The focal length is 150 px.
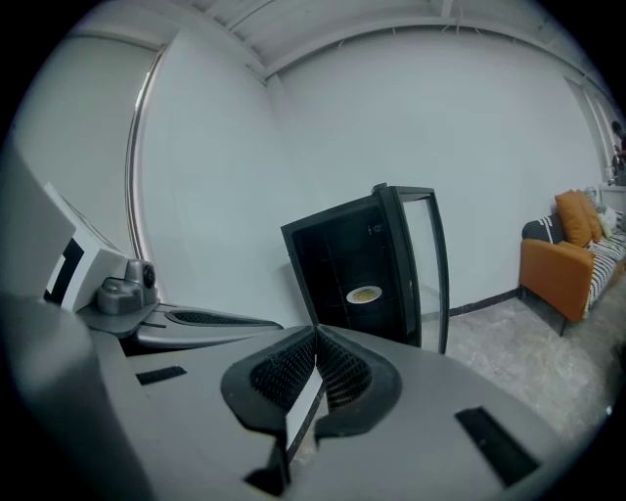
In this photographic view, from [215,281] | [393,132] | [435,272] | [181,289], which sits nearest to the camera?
[181,289]

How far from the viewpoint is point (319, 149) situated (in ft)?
3.463

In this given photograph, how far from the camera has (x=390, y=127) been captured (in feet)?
2.706

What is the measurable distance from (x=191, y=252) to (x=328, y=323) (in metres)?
0.624

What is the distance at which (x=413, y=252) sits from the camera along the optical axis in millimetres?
368

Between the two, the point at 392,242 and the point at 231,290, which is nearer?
the point at 392,242

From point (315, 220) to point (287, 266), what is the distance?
0.412 metres

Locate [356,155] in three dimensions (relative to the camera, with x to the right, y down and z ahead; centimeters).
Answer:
(30.5, -71.0, 96.9)

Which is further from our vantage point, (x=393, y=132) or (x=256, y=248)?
(x=393, y=132)

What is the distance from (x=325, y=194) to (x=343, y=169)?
237 millimetres

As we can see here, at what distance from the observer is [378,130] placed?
865mm

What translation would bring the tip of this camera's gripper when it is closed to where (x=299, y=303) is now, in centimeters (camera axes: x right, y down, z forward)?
(-8.9, 27.1, 75.8)

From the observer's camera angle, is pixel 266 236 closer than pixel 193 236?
No

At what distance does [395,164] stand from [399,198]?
2.584 ft

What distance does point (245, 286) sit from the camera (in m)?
0.560

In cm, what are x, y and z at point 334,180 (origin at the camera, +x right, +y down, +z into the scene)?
(14.3, -54.0, 107.4)

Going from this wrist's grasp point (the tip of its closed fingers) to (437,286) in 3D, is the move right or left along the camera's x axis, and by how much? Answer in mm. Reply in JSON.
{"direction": "right", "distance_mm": 609}

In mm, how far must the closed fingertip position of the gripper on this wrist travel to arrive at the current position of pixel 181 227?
509

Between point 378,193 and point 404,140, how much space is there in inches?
34.57

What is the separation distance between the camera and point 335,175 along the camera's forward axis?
3.482ft

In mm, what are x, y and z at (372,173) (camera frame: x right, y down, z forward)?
(410, -557, 964)

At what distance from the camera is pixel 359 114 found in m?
0.878

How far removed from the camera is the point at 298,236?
590 mm

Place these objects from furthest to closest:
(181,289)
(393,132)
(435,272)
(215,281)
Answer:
(393,132) > (435,272) > (215,281) > (181,289)

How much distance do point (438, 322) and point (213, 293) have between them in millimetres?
1045

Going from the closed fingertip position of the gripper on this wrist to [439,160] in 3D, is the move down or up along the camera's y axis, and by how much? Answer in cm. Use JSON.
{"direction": "up", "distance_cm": 67.9}

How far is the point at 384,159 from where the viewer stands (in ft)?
2.970
